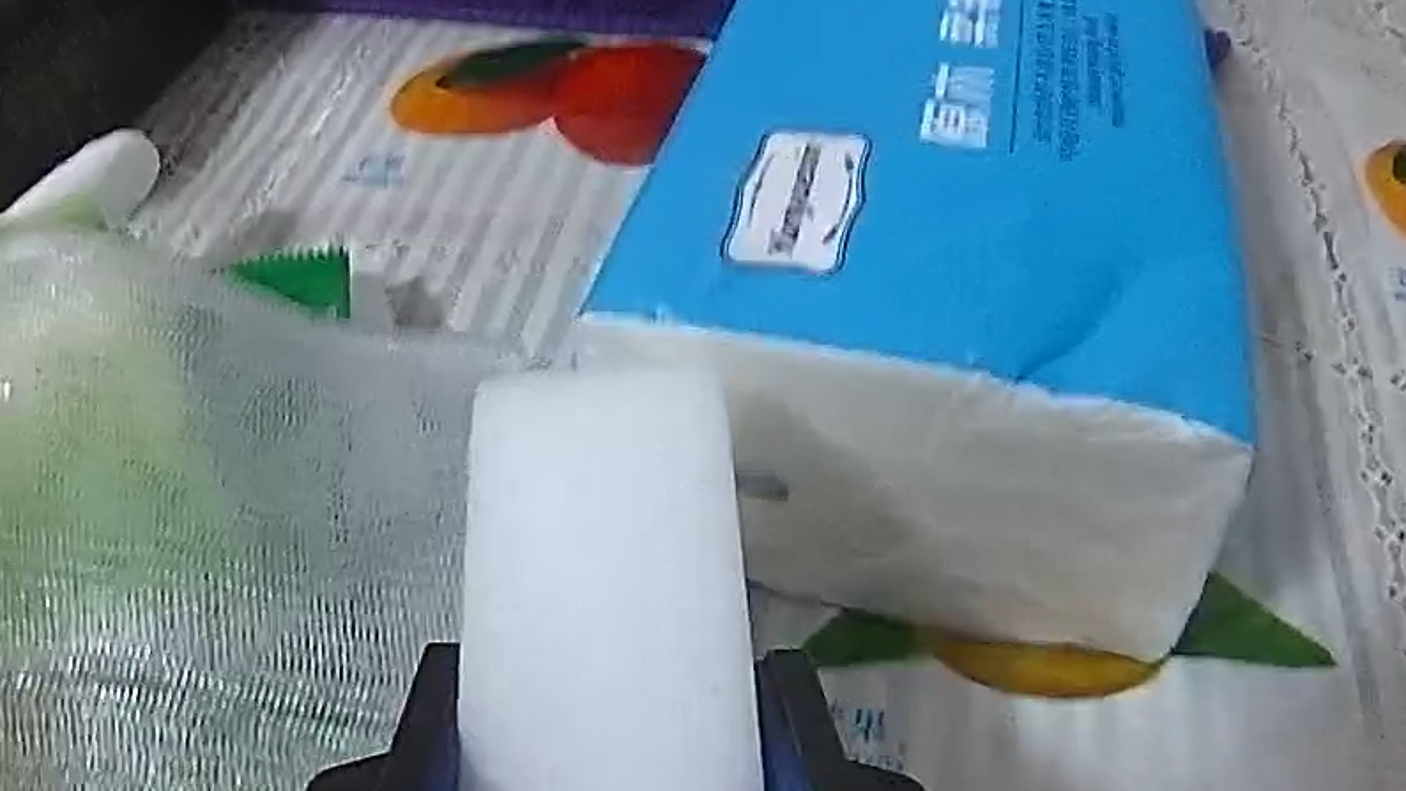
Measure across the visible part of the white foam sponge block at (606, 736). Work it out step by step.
Physical size ≈ 2.9 cm
Endpoints: (460, 736), (757, 736)
Size in pixels = 757 - 460 = 297 px
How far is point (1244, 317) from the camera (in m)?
0.125
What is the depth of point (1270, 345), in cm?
19.0
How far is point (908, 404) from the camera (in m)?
0.128
